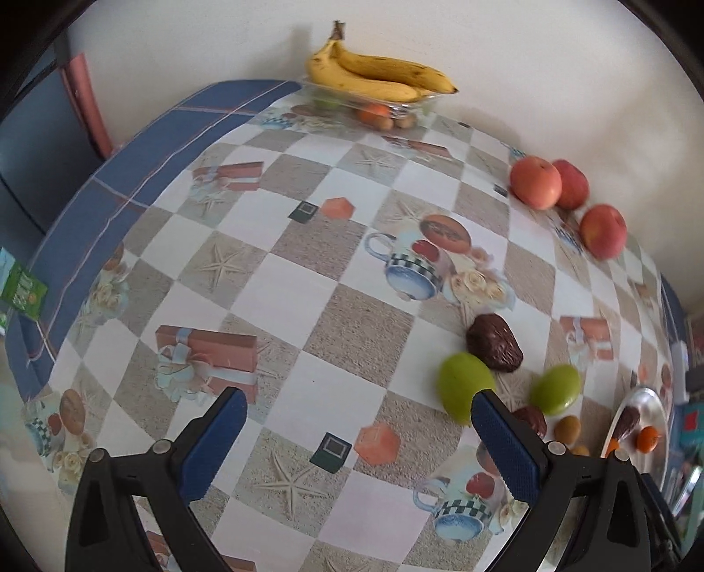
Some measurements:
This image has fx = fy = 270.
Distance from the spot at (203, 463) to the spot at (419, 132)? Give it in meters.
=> 0.417 m
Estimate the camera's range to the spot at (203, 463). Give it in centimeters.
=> 6.4 cm
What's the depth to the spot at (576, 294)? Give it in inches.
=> 8.8 in
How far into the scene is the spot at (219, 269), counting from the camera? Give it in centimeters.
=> 20.4 cm
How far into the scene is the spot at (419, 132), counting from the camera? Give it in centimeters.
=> 31.9 cm
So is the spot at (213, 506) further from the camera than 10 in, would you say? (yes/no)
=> no
